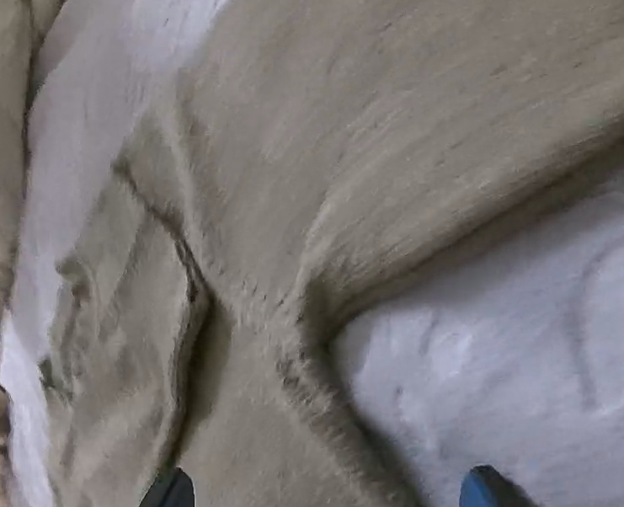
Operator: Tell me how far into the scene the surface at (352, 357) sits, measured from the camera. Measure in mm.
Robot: 157 mm
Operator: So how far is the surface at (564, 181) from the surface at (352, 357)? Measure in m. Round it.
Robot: 0.08 m
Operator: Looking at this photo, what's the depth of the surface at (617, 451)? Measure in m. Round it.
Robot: 0.09 m
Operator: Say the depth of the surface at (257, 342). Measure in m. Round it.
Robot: 0.19 m
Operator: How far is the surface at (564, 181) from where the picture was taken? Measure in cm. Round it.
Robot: 11 cm
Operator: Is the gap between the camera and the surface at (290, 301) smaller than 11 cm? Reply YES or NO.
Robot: NO
